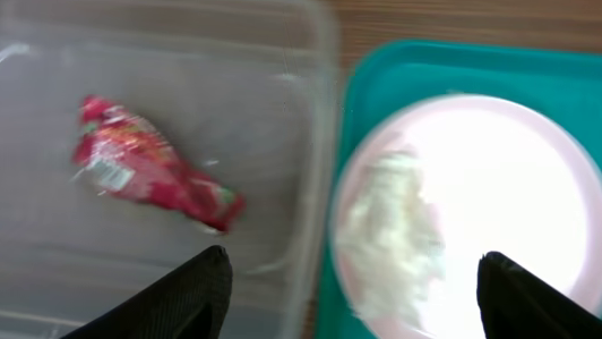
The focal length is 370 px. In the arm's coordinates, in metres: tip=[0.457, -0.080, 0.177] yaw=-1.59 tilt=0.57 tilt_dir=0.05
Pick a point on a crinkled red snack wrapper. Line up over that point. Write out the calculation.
Crinkled red snack wrapper: pixel (152, 167)
Where the gripper would land: (365, 211)
Gap right in the image ≈ -0.146 m
Gap up in the image ≈ 0.029 m
Image right, in the arm's axes = (cos(yaw), sin(yaw)) = (cos(-1.59), sin(-1.59)) = (-0.019, -1.000)
Image up, in the arm's axes = (-sin(yaw), cos(yaw)) = (1.000, -0.019)
Move = gap right · image right + gap up · image up = -0.146 · (-0.019, -1.000) + 0.029 · (1.000, -0.019) = (0.032, 0.145) m
New position = tip + move = (0.457, -0.080) + (0.032, 0.145) = (0.489, 0.065) m
Length of the move = √(0.032² + 0.145²) = 0.148 m
Lined up before moving (within 0.02 m)? 0.148 ≥ 0.02, so no
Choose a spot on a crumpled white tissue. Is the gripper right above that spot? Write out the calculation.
Crumpled white tissue: pixel (383, 213)
Where the gripper would land: (365, 211)
Gap right in the image ≈ 0.012 m
Gap up in the image ≈ -0.002 m
Image right, in the arm's axes = (cos(yaw), sin(yaw)) = (cos(-1.59), sin(-1.59)) = (-0.019, -1.000)
Image up, in the arm's axes = (-sin(yaw), cos(yaw)) = (1.000, -0.019)
Move = gap right · image right + gap up · image up = 0.012 · (-0.019, -1.000) + (-0.002) · (1.000, -0.019) = (-0.002, -0.012) m
New position = tip + move = (0.457, -0.080) + (-0.002, -0.012) = (0.455, -0.092) m
Length of the move = √((-0.002)² + (-0.012)²) = 0.012 m
Lined up (within 0.02 m)? 0.012 < 0.02, so yes
